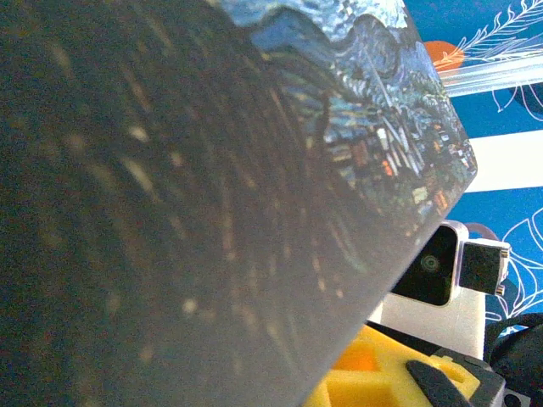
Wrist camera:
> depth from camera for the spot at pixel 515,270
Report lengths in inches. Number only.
23.8
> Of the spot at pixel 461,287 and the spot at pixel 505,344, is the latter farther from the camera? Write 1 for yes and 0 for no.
1
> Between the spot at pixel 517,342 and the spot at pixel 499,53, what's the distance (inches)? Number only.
24.9
